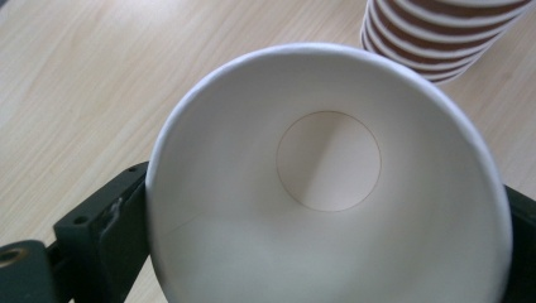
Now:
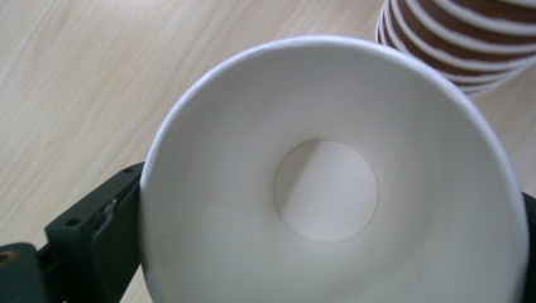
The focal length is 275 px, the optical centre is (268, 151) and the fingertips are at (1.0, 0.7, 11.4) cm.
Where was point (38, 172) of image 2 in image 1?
[69, 140]
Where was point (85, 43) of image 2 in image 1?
[117, 35]
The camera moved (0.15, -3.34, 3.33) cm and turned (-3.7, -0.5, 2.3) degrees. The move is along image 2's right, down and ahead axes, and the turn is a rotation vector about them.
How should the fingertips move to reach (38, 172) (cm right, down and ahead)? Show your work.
Match in image 1: (69, 140)
Lens distortion: small
With the camera's turn undone = (69, 140) rotated by (3.7, 0.5, -2.3) degrees = (71, 130)
Disparity in y = 130 - 172 = -42 px
Pixels from centre = 130 - 151 = -21 px
Depth = (focal length * move down - pixels from centre * move ahead) / disparity = (275 * (-3.34) - (-21) * 3.33) / (-42) = (-918.5 - (-69.93)) / (-42) = -848.57 / (-42) = 20.2 cm
Right of the camera: about -17.1 cm
Down from the camera: about 1.5 cm
From the fingertips = (right, down, depth) - fingertips = (-17.1, 1.5, 20.2) - (1.0, 0.7, 11.4) = (-18.1, 0.8, 8.8) cm
Is that point where the fingertips would close? no
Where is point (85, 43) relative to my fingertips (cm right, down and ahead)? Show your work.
Match in image 1: (117, 35)
Lens distortion: small
With the camera's turn undone = (117, 35) rotated by (3.7, 0.5, -2.3) degrees = (111, 20)
Disparity in x = 111 - 85 = 26 px
Pixels from centre = 111 - 268 = -157 px
Depth = (focal length * move right - pixels from centre * move ahead) / disparity = (275 * 0.15 - (-157) * 3.33) / 26 = (41.25 - (-522.81)) / 26 = 564.06 / 26 = 21.7 cm
Right of the camera: about -14.6 cm
Down from the camera: about -8.7 cm
From the fingertips = (right, down, depth) - fingertips = (-14.6, -8.7, 21.7) - (1.0, 0.7, 11.4) = (-15.6, -9.4, 10.3) cm
Is that point where the fingertips would close? no
